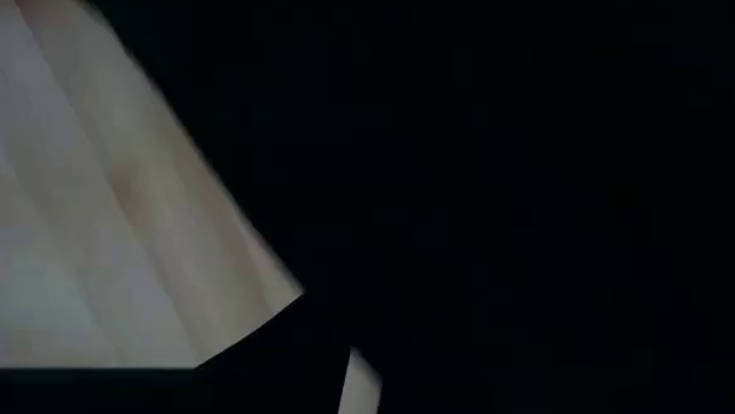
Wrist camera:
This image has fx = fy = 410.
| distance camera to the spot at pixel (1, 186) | 7.7 in |
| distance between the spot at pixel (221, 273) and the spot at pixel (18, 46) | 5.3 in |
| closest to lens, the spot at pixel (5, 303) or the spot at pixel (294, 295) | The spot at pixel (294, 295) |
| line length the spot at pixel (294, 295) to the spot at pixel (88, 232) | 4.1 in |
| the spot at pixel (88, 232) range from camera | 7.3 in |
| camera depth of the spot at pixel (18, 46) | 7.0 in |
